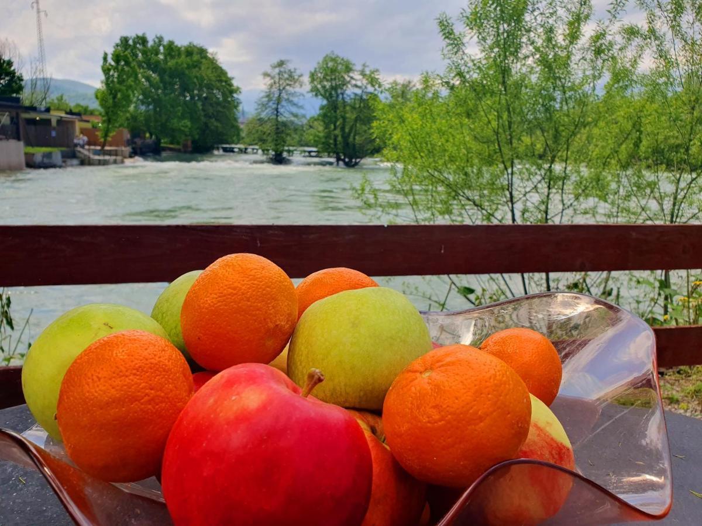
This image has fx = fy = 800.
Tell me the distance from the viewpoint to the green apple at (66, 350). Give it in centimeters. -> It's roughly 41.3 centimetres from the lens.
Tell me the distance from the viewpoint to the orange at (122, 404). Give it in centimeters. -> It's roughly 41.1 centimetres from the lens.
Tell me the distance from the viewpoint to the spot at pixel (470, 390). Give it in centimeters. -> It's roughly 41.0 centimetres from the lens.
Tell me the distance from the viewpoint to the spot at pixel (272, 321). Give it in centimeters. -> It's roughly 41.4 centimetres from the lens.
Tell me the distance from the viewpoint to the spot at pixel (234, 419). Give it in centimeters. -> It's roughly 40.9 centimetres from the lens.
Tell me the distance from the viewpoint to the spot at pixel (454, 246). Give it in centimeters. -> It's roughly 45.2 centimetres from the lens.
